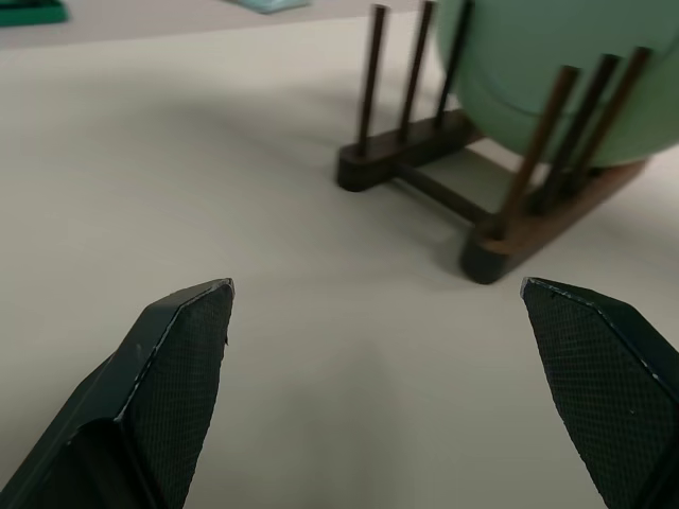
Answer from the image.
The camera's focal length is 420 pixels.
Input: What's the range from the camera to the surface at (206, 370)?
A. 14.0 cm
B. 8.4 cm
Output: B.
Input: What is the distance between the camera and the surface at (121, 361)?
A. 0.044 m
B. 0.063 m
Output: B.
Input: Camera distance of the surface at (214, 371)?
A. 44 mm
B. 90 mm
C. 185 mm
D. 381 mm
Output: B.
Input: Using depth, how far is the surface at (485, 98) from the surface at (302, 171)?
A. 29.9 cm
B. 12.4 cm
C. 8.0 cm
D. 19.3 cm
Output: B.
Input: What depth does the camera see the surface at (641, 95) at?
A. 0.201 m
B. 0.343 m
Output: A.
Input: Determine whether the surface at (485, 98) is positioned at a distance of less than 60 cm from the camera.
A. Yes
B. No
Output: A.
